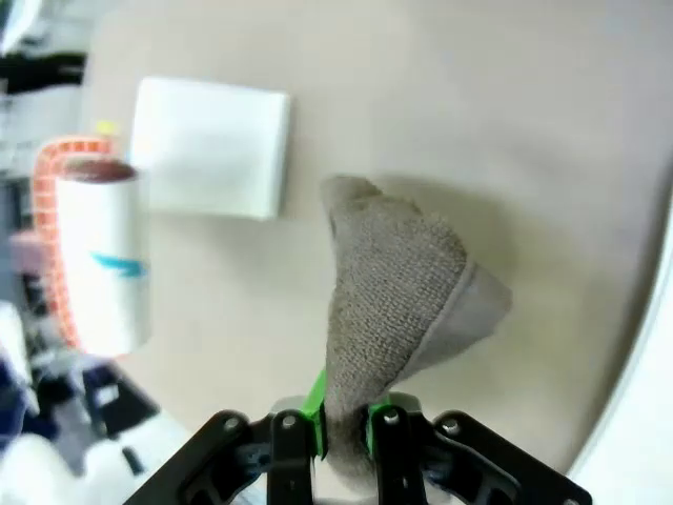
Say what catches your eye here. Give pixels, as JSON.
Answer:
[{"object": "white lint roller", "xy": [100, 254]}]

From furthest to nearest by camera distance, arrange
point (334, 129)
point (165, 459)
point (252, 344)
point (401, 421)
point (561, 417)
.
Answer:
point (165, 459), point (252, 344), point (334, 129), point (561, 417), point (401, 421)

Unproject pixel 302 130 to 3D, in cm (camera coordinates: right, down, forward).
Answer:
(-2.8, -10.6, 30.4)

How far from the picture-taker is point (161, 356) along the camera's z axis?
1.562ft

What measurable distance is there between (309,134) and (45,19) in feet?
9.675

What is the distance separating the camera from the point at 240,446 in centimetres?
9.7

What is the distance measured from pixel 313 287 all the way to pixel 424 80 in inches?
7.32

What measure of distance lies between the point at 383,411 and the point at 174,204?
0.842ft

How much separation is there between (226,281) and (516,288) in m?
0.271

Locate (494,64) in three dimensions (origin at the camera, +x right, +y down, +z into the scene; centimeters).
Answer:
(10.6, -13.1, 21.9)

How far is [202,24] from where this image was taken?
351 mm

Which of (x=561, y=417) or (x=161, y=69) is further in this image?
(x=161, y=69)

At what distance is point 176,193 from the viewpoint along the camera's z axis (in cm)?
29.1

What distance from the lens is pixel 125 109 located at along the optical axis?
44.8 centimetres

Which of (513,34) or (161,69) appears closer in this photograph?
(513,34)

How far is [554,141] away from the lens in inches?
8.21

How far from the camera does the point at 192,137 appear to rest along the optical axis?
0.925 feet

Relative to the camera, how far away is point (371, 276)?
0.108 meters
